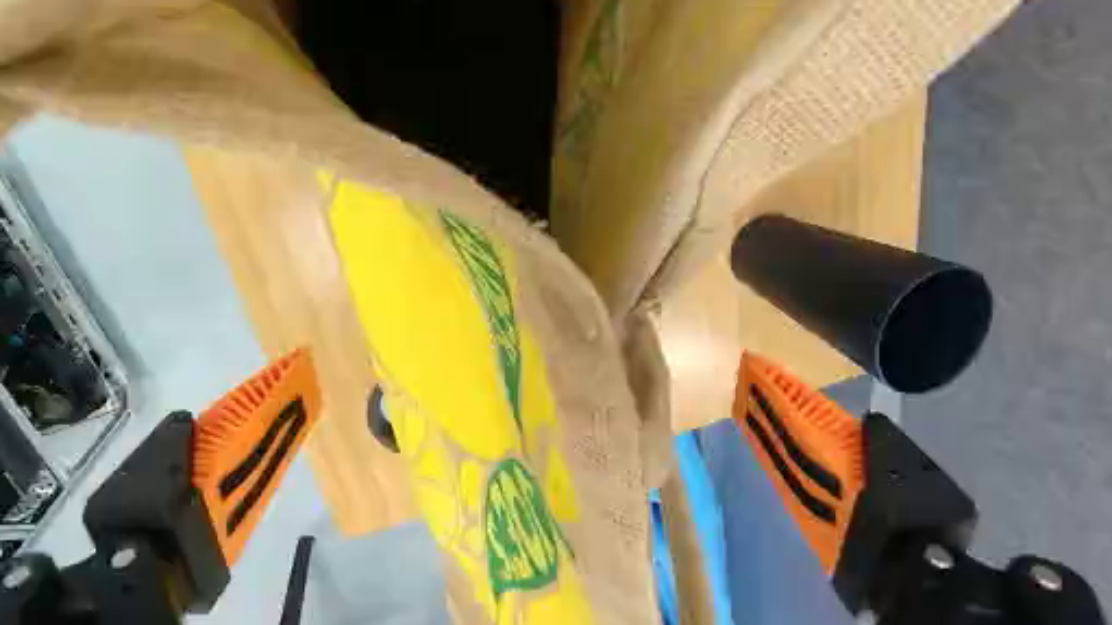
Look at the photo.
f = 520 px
The black cylinder near 923,308 width?
Answer:
About 3.0in across.
